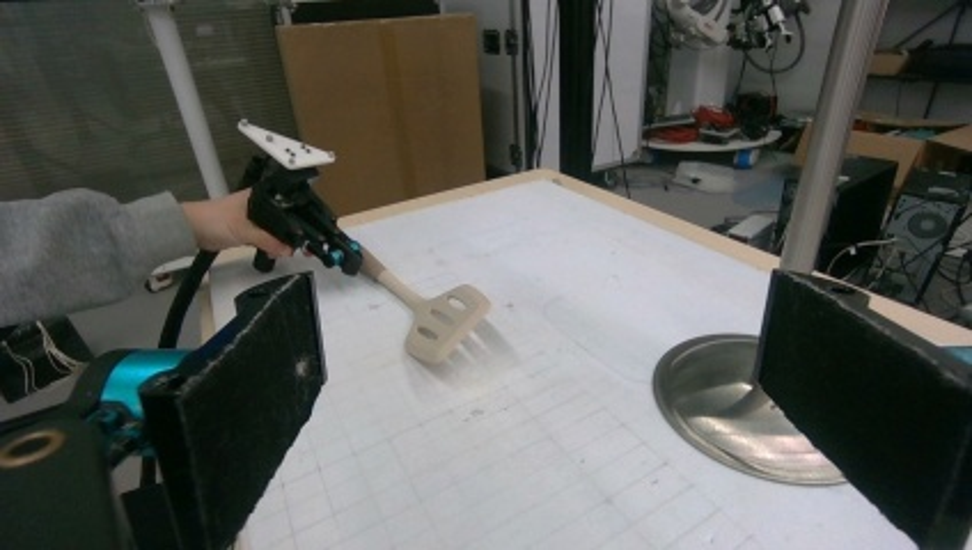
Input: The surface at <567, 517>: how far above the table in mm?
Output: ~0 millimeters
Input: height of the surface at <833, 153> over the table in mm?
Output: ~171 millimeters
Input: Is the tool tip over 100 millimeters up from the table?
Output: yes
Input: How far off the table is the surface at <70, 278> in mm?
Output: ~78 millimeters
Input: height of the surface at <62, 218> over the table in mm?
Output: ~128 millimeters
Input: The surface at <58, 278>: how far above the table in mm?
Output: ~82 millimeters
